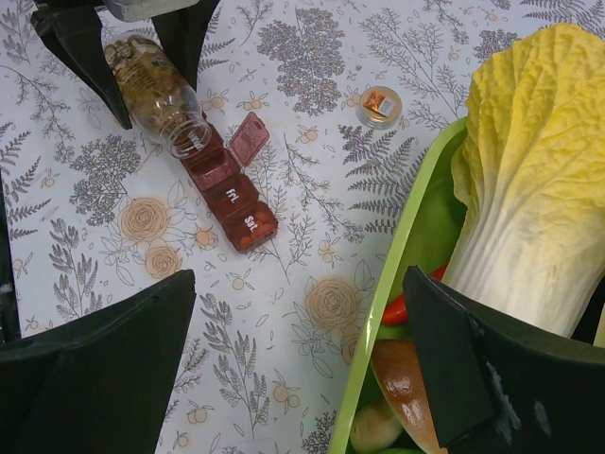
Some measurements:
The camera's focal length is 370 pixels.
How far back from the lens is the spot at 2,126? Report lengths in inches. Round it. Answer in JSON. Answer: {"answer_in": 13}
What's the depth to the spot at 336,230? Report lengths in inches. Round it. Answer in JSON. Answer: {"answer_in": 12}
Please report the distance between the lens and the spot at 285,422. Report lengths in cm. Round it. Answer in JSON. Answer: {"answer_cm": 27}
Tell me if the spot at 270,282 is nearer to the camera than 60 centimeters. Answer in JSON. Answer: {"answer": true}
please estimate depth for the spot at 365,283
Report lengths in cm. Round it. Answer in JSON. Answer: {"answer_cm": 30}
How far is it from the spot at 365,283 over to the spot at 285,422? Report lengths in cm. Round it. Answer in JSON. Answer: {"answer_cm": 12}
